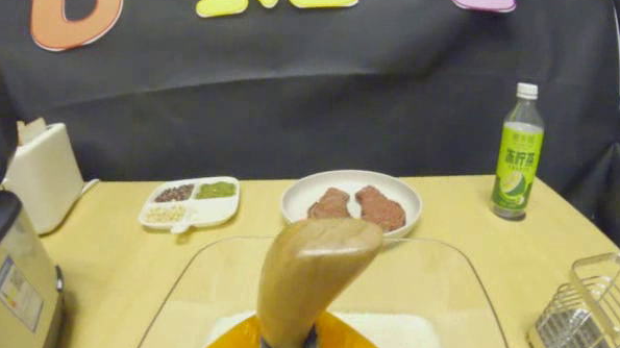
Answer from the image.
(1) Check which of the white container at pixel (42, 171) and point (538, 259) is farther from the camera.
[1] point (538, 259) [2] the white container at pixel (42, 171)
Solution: 2
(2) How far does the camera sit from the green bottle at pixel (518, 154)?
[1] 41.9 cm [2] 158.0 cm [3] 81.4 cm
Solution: 1
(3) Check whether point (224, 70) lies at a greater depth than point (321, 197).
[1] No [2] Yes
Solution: 2
